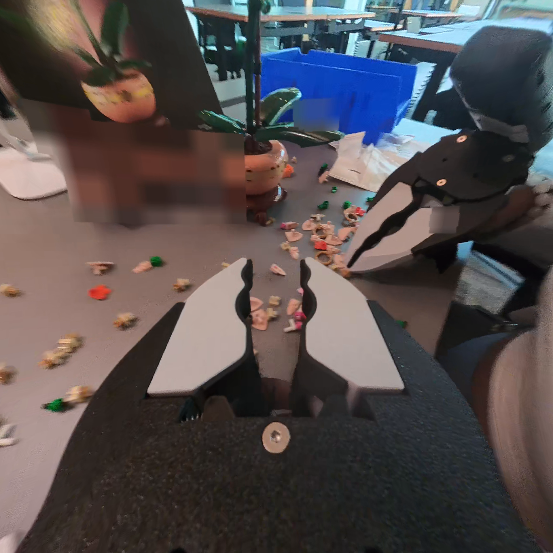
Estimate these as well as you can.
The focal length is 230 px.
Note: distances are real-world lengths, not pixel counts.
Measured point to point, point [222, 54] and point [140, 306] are 278.9 cm apart.
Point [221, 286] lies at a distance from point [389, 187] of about 20.0 cm.
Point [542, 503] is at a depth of 14.1 cm.
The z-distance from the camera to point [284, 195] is 30.6 cm.
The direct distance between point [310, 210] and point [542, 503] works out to 30.2 cm.
